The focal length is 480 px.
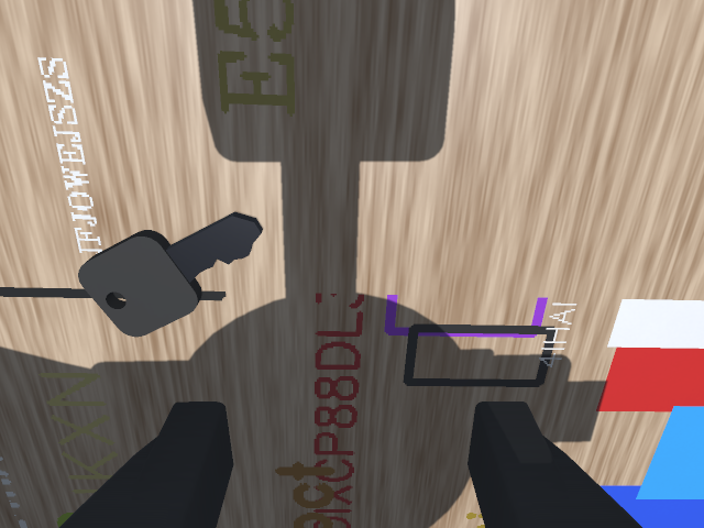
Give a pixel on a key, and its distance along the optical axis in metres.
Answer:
[162,272], 0.095 metres

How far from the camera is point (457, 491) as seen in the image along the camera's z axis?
12.9 cm

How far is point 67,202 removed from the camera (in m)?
0.09

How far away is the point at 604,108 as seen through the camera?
8.8cm

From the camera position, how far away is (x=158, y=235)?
0.309 feet

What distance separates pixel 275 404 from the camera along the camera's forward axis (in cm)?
11.4

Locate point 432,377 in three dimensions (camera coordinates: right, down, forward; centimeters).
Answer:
(1.9, 2.7, 11.2)

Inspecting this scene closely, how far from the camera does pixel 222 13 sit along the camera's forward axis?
79 millimetres

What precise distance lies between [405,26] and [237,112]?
0.03 meters

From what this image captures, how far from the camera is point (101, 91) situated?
0.08 m

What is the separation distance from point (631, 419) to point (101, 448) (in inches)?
5.23

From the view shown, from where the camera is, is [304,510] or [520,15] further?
[304,510]

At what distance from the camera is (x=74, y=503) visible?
0.412 ft

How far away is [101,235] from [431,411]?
0.276 ft

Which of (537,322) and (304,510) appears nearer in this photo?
(537,322)

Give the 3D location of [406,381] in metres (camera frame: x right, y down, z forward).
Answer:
(0.013, 0.028, 0.113)

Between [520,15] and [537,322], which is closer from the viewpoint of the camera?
[520,15]

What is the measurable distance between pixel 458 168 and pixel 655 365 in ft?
0.23
